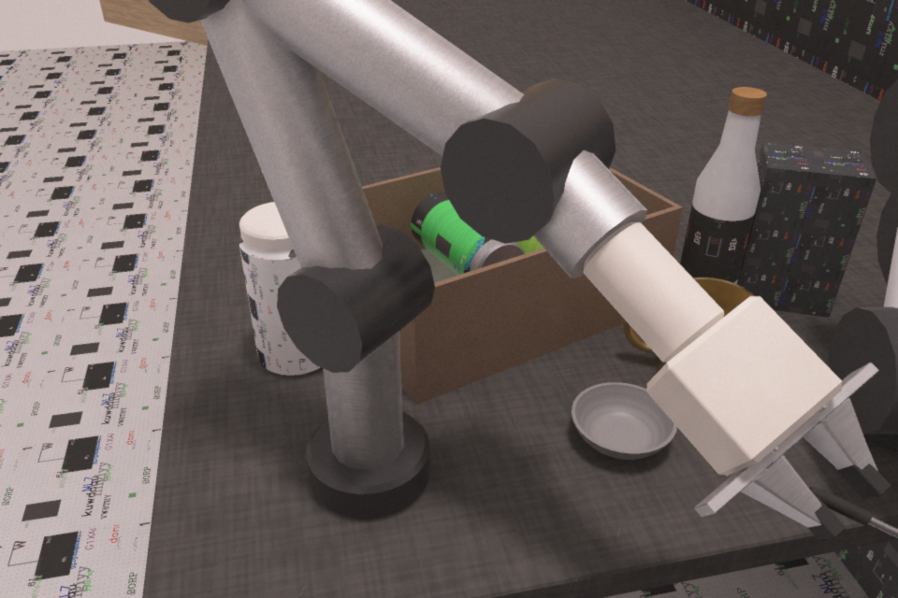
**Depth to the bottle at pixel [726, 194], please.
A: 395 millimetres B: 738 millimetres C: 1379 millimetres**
B: 738 millimetres

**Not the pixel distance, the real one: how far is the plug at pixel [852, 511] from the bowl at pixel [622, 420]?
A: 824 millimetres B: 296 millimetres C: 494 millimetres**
B: 296 millimetres

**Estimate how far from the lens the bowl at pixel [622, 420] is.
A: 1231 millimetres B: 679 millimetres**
B: 679 millimetres

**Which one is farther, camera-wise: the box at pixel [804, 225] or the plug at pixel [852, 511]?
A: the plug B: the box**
B: the box

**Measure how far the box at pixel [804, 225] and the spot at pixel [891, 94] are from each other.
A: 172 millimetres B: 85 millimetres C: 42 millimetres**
A: 172 millimetres

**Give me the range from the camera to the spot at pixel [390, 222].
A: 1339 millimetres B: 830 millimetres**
B: 830 millimetres

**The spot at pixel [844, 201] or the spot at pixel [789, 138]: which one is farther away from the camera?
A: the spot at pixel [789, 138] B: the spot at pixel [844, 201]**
A: the spot at pixel [789, 138]

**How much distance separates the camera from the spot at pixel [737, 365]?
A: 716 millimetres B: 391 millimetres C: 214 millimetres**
B: 391 millimetres

